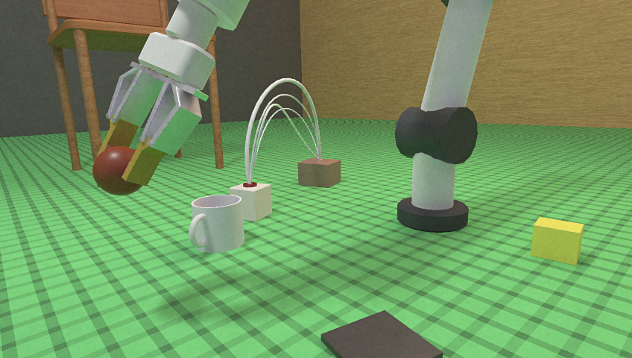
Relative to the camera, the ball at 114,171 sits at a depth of 36.4 cm.
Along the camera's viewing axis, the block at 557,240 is 53.6 cm out.
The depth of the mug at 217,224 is 59.1 cm.
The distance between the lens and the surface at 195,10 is 36.7 cm.
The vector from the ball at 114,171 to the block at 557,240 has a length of 57.9 cm.
